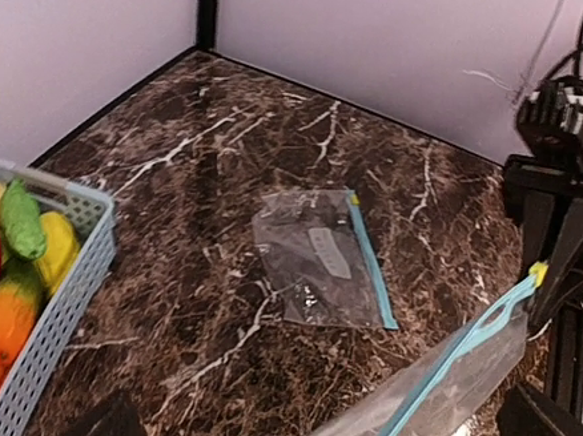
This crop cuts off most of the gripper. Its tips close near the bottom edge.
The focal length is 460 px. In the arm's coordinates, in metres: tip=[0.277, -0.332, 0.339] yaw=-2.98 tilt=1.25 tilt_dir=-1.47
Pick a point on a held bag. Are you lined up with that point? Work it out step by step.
Held bag: pixel (430, 419)
Spot straight below the gripper: below the image
Gap right in the image ≈ 0.062 m
Gap up in the image ≈ 0.026 m
Image right, in the arm's axes = (cos(yaw), sin(yaw)) = (cos(-2.98), sin(-2.98)) = (-0.987, -0.161)
Image up, in the arm's axes = (-sin(yaw), cos(yaw)) = (0.161, -0.987)
Move = gap right * image right + gap up * image up = 0.062 * (-0.987, -0.161) + 0.026 * (0.161, -0.987) = (-0.057, -0.036) m
Goal = tip + move = (0.277, -0.332) + (-0.057, -0.036) = (0.220, -0.368) m
Distance to move = sqrt((-0.057)^2 + (-0.036)^2) = 0.067 m
Lined up (within 0.02 m)? 0.067 >= 0.02, so no
